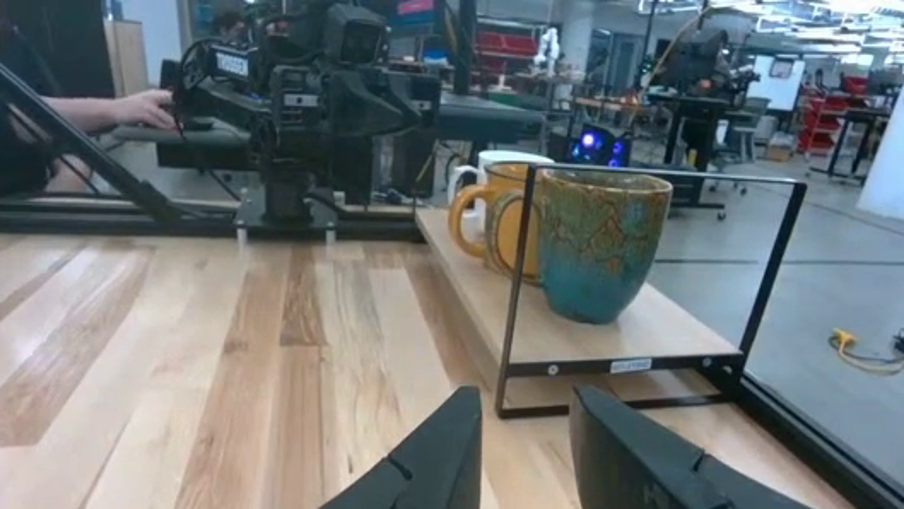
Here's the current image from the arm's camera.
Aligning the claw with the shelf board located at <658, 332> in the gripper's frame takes 14.4 cm to the right and 12.3 cm down.
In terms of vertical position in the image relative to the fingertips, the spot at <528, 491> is further down.
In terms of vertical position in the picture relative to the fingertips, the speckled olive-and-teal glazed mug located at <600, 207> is further up.
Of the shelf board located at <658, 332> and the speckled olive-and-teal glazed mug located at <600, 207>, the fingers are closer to the speckled olive-and-teal glazed mug.
